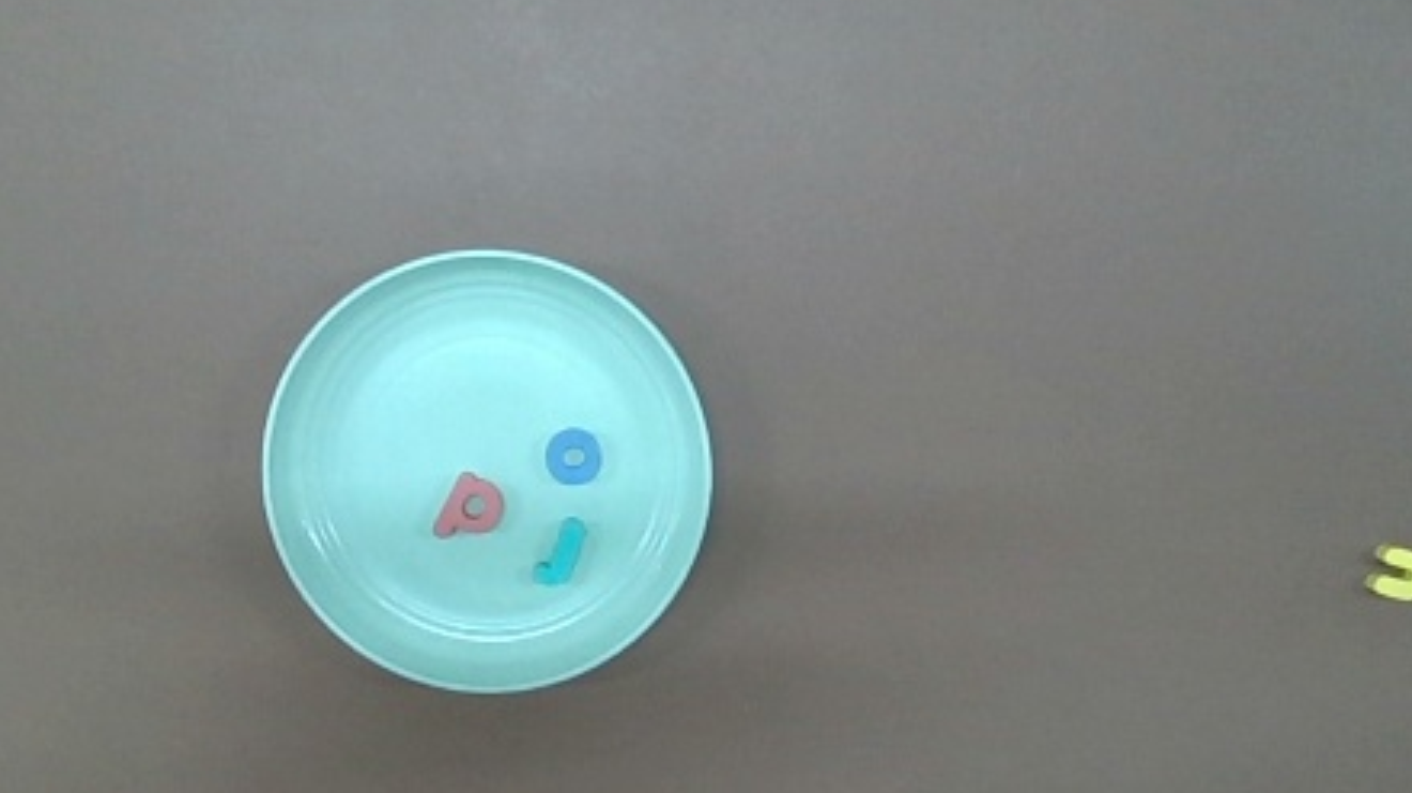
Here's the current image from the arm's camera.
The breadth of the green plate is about 197 mm.
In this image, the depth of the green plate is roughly 569 mm.
